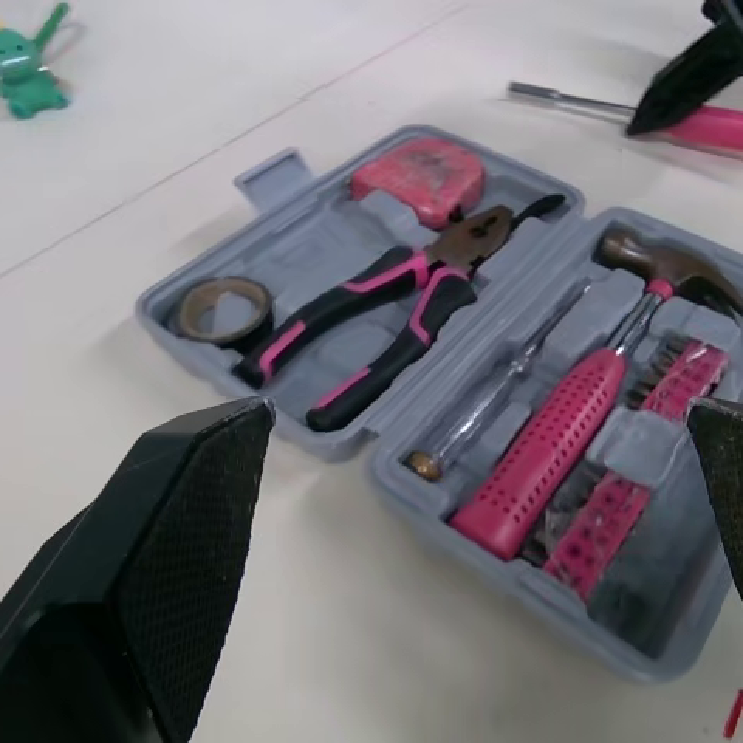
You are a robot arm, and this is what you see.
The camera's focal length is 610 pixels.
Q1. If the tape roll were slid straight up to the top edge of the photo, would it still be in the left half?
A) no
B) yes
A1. B) yes

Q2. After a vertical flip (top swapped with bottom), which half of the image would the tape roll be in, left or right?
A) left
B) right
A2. A) left

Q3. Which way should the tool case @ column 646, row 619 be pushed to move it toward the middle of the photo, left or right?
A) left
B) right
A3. A) left

